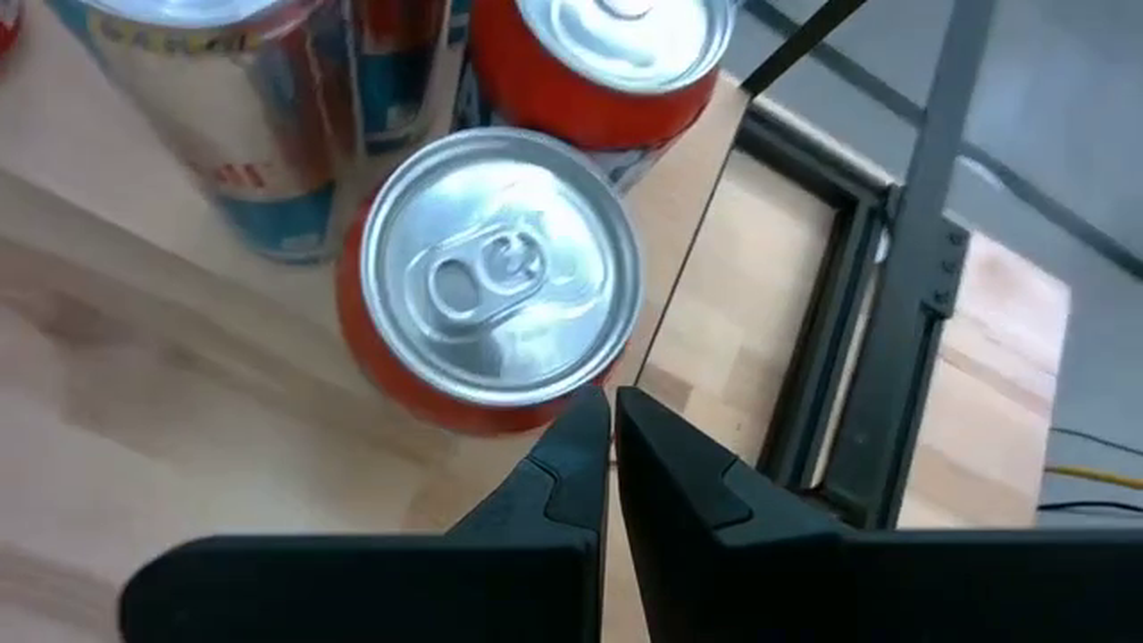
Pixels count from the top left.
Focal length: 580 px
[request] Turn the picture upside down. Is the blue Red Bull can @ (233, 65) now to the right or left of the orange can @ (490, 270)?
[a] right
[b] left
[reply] a
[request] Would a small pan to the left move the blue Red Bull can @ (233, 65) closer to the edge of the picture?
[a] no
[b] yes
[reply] a
